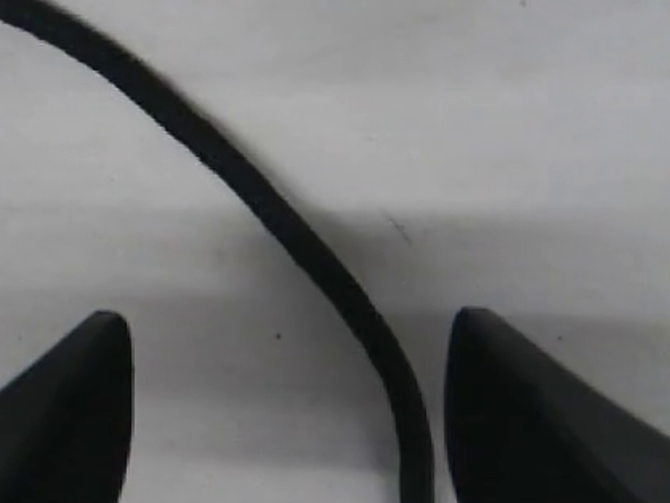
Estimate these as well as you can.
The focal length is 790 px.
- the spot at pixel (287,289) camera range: 17 centimeters
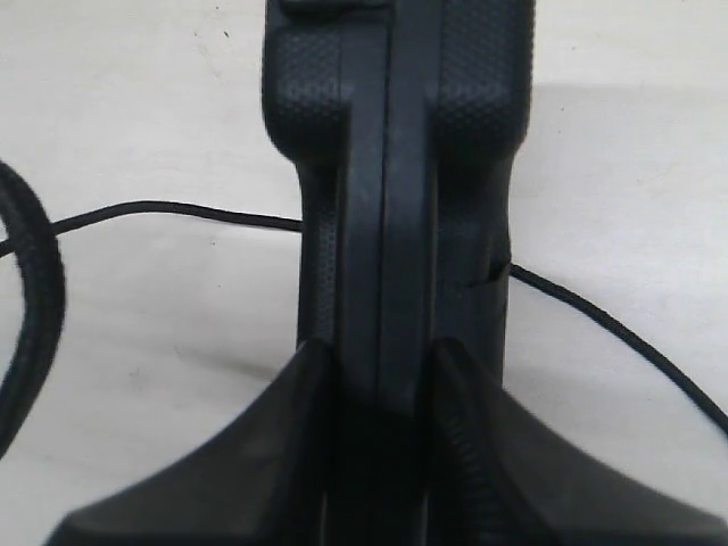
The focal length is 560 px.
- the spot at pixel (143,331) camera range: 37 centimeters
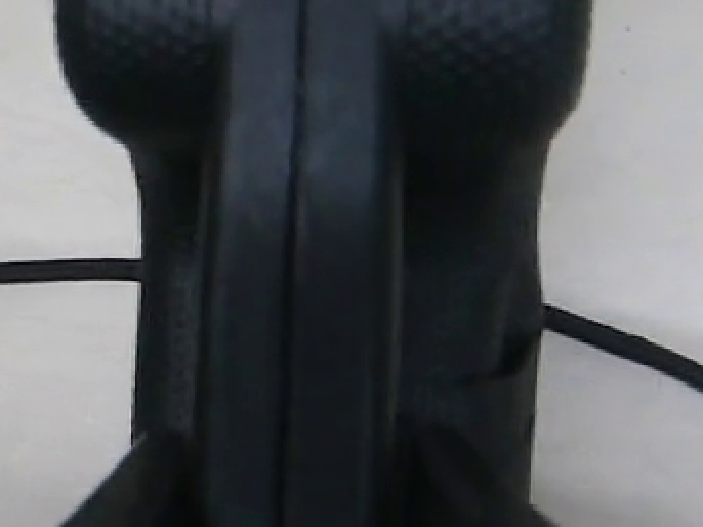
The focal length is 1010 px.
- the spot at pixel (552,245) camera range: 30 centimeters
